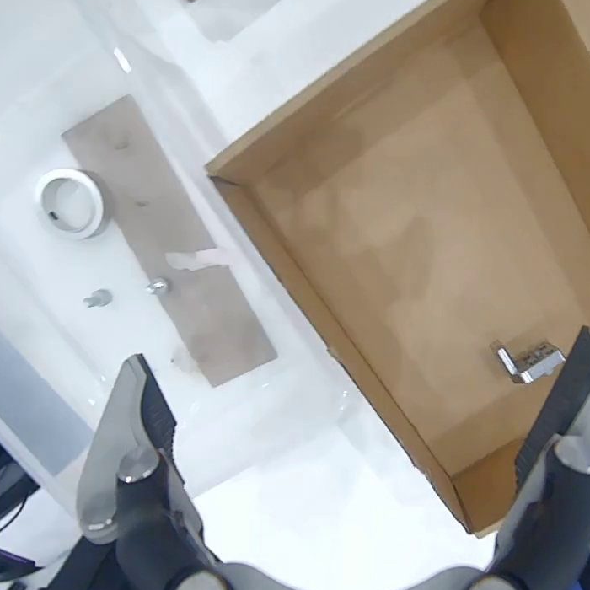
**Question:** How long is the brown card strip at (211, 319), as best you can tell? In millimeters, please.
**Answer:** 218 millimeters

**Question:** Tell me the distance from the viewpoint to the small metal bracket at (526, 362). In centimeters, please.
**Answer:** 32.1 centimeters

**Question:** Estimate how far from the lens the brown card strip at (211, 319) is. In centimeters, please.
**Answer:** 31.6 centimeters

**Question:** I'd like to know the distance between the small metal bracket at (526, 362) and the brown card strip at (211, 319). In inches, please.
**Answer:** 9.9 inches

